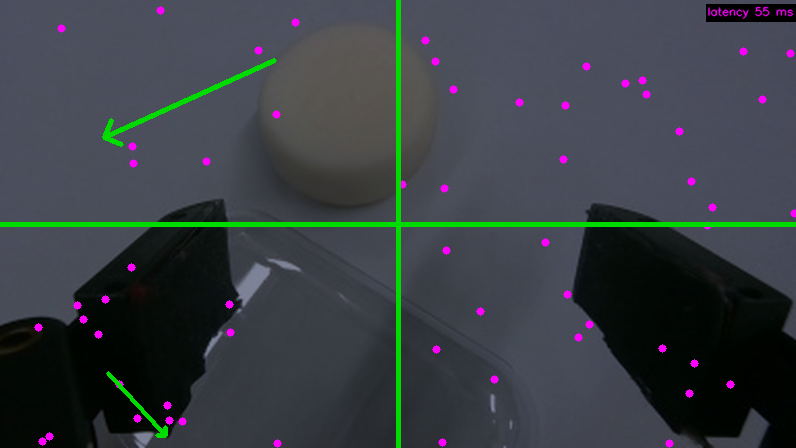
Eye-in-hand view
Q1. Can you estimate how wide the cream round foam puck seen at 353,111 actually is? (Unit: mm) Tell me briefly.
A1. About 63 mm, judging by the image.

